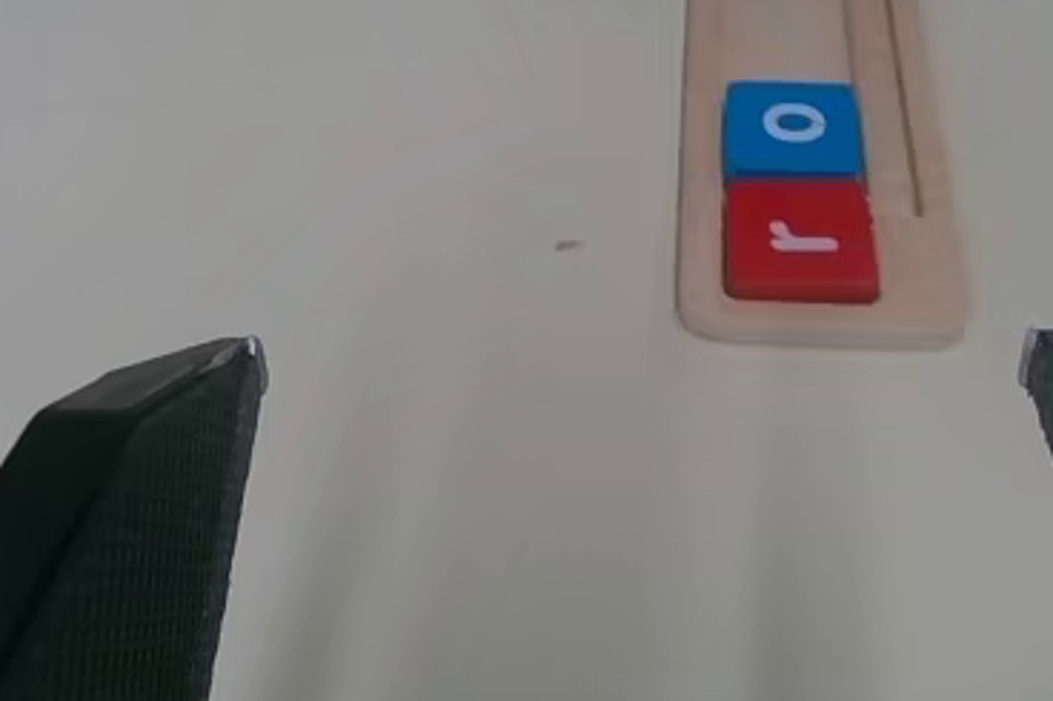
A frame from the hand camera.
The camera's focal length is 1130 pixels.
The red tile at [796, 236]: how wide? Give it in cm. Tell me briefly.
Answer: It's about 3.0cm across.
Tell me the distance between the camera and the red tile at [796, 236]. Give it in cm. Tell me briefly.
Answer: I'd estimate 22.8cm.
